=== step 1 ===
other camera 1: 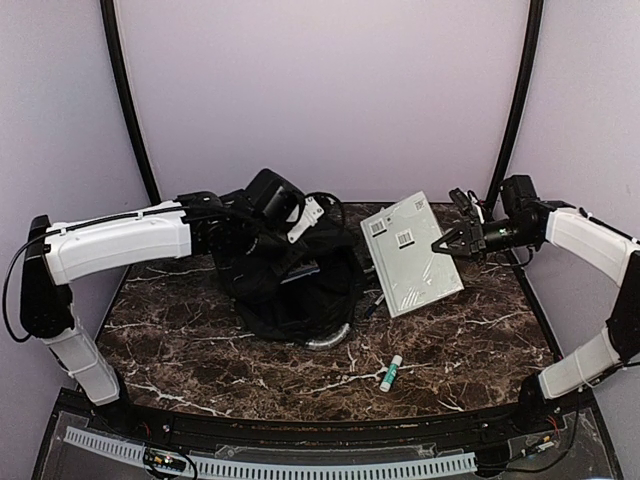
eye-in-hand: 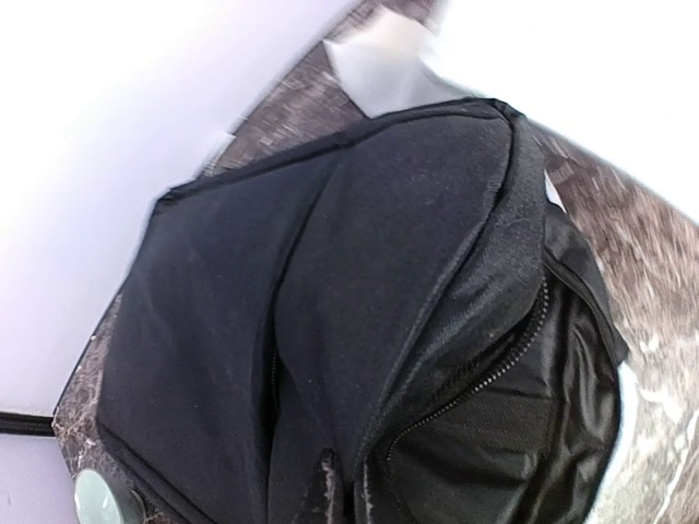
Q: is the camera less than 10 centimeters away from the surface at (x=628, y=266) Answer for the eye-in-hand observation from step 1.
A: nope
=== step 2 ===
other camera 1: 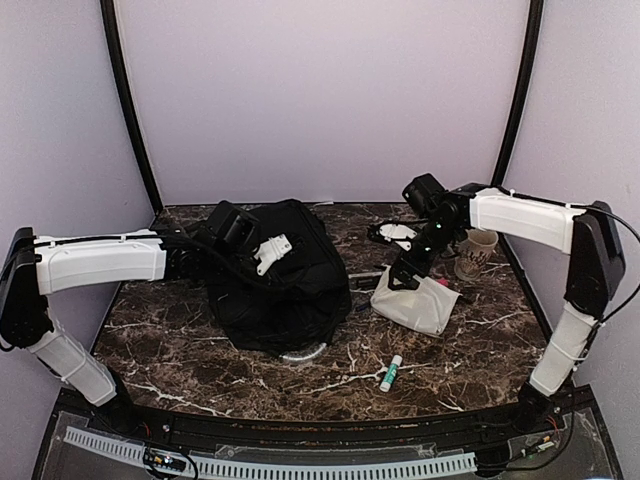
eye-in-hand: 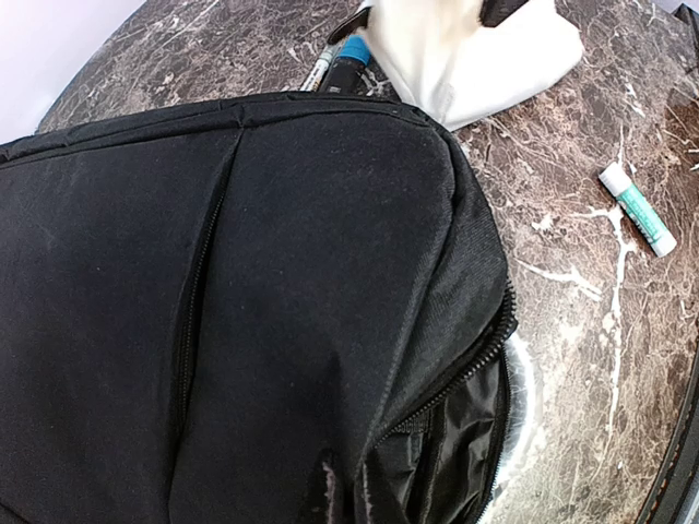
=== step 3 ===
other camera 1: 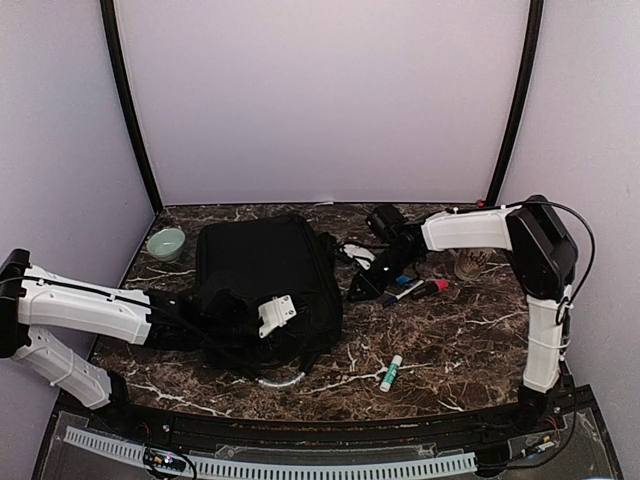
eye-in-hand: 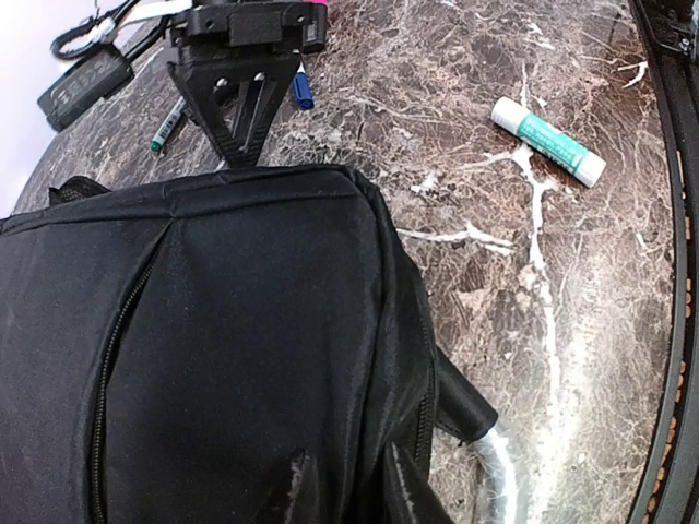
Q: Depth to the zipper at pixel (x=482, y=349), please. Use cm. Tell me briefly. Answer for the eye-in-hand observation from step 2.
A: The depth is 9.8 centimeters.
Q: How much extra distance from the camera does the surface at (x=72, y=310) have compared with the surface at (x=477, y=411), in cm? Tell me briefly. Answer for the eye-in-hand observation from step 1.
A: 23.5 centimeters.
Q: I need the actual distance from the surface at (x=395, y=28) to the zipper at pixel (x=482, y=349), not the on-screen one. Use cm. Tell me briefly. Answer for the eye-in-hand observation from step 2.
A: Close to 22.6 centimeters.
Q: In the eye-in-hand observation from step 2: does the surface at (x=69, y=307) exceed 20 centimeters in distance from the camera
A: nope
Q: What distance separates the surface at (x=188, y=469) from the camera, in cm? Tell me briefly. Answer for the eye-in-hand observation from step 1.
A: Somewhere near 28.1 centimeters.
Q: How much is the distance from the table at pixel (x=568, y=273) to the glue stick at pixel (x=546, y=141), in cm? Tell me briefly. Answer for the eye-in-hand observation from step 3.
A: Just about 8.3 centimeters.
